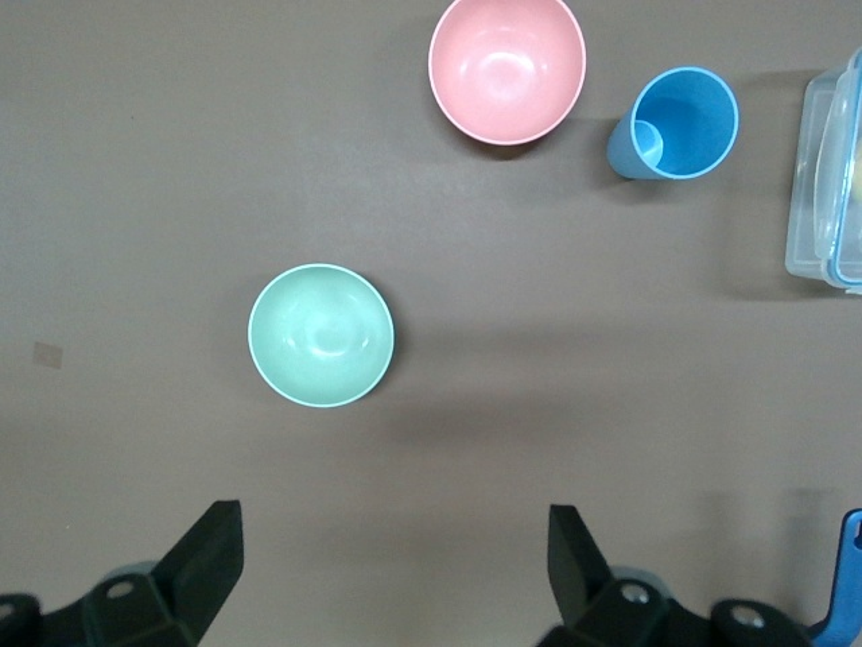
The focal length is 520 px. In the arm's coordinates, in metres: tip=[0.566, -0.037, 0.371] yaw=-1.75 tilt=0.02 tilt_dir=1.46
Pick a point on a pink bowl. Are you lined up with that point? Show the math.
Pink bowl: at (507, 59)
Spot straight below the gripper: (428, 341)
Offset right in the image ≈ 0.075 m
Offset up in the image ≈ 0.266 m
Image right, in the arm's axes = (cos(yaw), sin(yaw)) = (cos(-1.75), sin(-1.75)) = (-0.178, -0.984)
Image up, in the arm's axes = (-sin(yaw), cos(yaw)) = (0.984, -0.178)
Move = offset right * image right + offset up * image up = 0.075 * (-0.178, -0.984) + 0.266 * (0.984, -0.178) = (0.248, -0.121) m
New position = tip + move = (0.566, -0.037) + (0.248, -0.121) = (0.814, -0.158) m
Distance to move = sqrt(0.248^2 + (-0.121)^2) = 0.276 m
Lined up (within 0.02 m)? 0.276 >= 0.02, so no
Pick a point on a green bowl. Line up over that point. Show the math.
Green bowl: at (321, 333)
Spot straight below the gripper: (428, 341)
Offset right in the image ≈ -0.109 m
Offset up in the image ≈ 0.010 m
Image right, in the arm's axes = (cos(yaw), sin(yaw)) = (cos(-1.75), sin(-1.75)) = (-0.178, -0.984)
Image up, in the arm's axes = (-sin(yaw), cos(yaw)) = (0.984, -0.178)
Move = offset right * image right + offset up * image up = -0.109 * (-0.178, -0.984) + 0.010 * (0.984, -0.178) = (0.029, 0.105) m
New position = tip + move = (0.566, -0.037) + (0.029, 0.105) = (0.595, 0.068) m
Distance to move = sqrt(0.029^2 + 0.105^2) = 0.109 m
Lined up before moving (within 0.02 m)? 0.109 >= 0.02, so no
